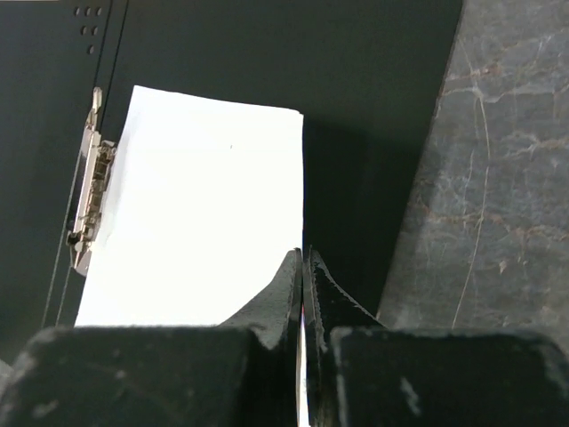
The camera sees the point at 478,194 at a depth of 15.4 cm.
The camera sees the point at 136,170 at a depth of 26.0 cm.
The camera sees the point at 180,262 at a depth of 23.3 cm.
